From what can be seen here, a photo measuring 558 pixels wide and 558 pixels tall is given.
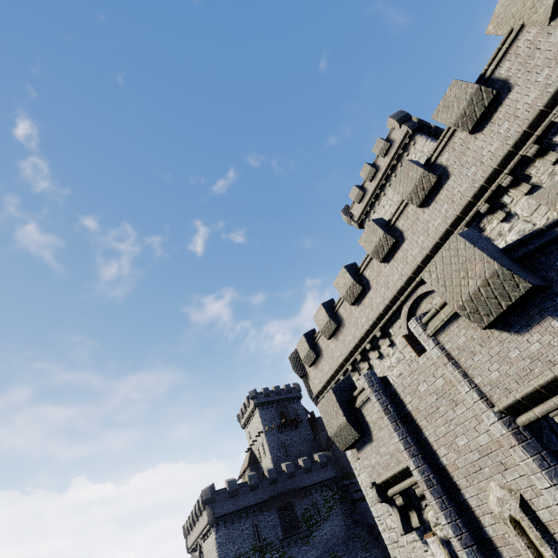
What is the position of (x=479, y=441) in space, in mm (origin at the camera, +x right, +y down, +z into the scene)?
(4922, 4000, 6863)

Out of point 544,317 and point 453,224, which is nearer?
point 544,317

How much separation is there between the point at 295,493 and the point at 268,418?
14.8m

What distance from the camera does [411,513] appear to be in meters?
8.30

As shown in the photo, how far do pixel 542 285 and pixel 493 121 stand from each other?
718 centimetres

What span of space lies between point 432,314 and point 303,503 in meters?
45.4

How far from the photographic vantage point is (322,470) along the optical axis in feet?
145

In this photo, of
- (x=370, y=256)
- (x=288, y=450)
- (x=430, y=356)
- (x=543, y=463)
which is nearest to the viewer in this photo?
(x=543, y=463)

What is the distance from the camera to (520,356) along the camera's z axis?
19.2 feet

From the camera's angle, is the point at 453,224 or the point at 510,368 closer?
the point at 510,368

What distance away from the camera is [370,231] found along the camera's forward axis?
1381 cm

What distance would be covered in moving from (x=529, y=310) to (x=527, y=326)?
0.33m

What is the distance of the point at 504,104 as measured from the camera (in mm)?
9344

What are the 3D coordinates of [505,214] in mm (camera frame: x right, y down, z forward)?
(7603, -2153, 9375)

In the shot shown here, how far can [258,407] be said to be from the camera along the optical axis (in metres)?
54.9

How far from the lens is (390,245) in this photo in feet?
42.7

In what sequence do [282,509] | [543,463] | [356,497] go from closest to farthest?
[543,463] < [282,509] < [356,497]

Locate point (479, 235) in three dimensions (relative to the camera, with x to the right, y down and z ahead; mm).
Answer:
(4984, -1075, 6949)

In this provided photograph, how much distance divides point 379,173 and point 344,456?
4495 cm

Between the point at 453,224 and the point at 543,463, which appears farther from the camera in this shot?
the point at 453,224

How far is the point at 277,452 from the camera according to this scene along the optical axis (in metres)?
49.8

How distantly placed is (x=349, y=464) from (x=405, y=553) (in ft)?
129

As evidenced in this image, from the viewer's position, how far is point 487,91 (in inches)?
373
